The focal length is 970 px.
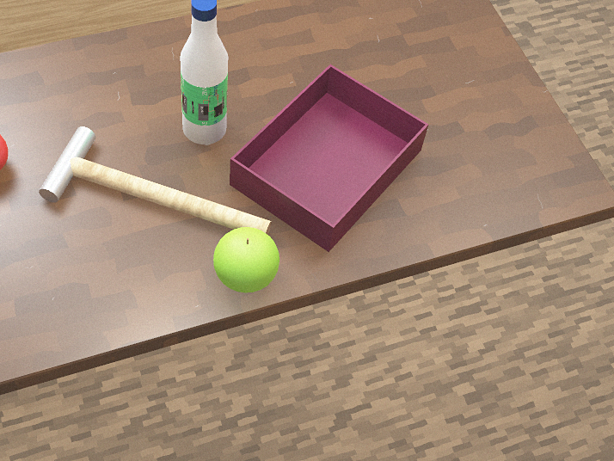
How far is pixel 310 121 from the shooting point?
53.25 inches

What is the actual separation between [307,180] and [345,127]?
108mm

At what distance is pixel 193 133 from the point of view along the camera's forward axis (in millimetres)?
1305

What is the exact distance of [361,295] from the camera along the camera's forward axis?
6.876 ft

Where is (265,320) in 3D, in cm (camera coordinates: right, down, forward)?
(-8.8, 18.9, 204.2)

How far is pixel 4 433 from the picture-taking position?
185.9 cm

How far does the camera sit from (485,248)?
1.275 metres

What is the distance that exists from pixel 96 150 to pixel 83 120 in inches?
2.19

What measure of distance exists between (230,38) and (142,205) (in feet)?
1.061

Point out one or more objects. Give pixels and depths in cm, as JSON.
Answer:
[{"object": "bin", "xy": [328, 156], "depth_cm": 132.2}, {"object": "bottle", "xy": [204, 76], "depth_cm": 120.6}, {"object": "hammer", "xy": [137, 187], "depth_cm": 124.1}]

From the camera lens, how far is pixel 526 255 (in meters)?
2.191

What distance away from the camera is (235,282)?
1.152 m

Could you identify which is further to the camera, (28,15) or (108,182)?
(28,15)

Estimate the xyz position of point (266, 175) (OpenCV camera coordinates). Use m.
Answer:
(-0.054, -0.074, 1.295)

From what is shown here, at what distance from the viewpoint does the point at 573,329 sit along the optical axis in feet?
6.869

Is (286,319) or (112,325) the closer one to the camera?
(112,325)

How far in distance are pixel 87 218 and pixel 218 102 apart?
0.739 feet

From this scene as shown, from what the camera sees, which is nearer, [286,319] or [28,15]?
[28,15]
